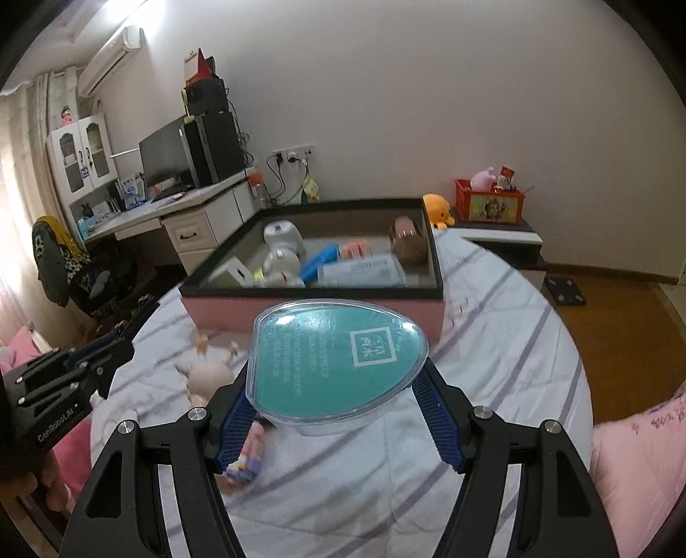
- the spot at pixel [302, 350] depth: 97 mm
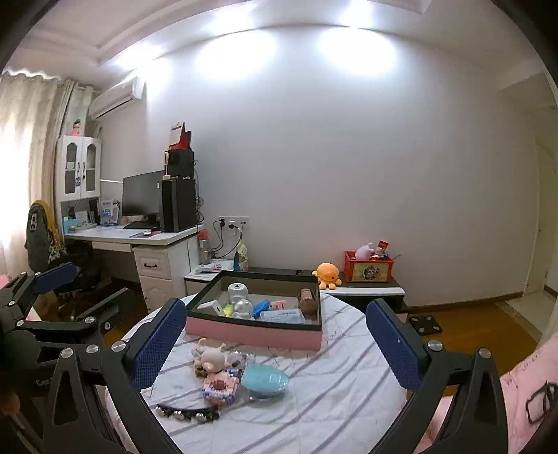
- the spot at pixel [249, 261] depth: 1686 mm
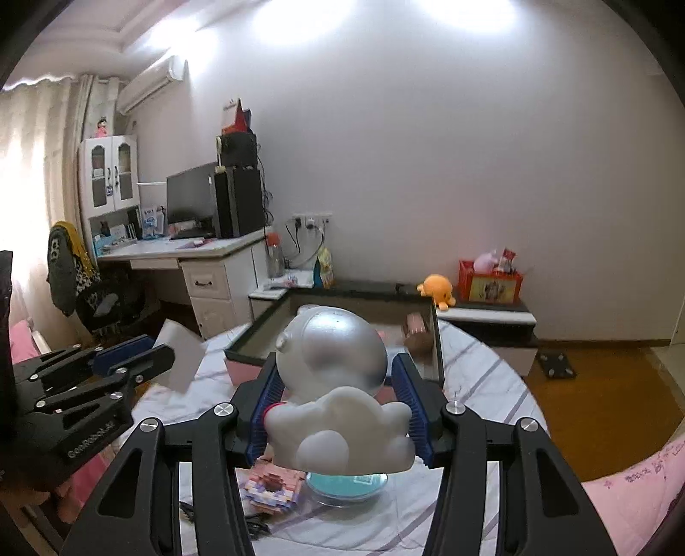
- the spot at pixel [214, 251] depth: 1119 mm
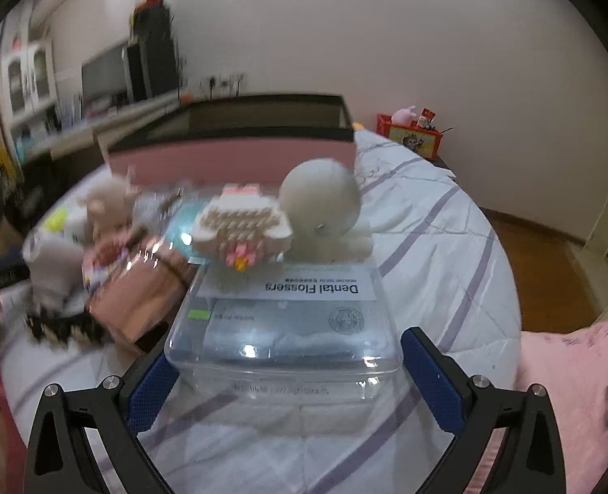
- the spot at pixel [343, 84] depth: 1147 mm
